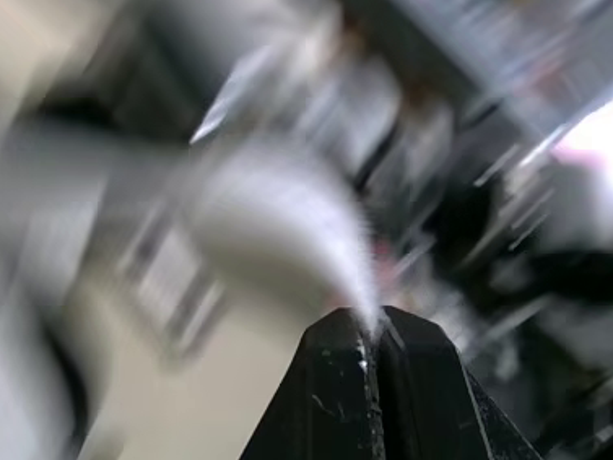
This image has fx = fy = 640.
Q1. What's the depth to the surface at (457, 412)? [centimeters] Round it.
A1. 7 cm

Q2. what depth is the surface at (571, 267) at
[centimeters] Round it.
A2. 31 cm

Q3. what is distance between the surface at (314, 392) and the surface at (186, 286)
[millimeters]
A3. 215 mm

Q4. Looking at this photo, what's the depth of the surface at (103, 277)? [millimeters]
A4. 247 mm

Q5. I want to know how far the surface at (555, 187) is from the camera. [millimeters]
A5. 314 mm

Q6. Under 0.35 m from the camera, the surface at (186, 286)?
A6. yes

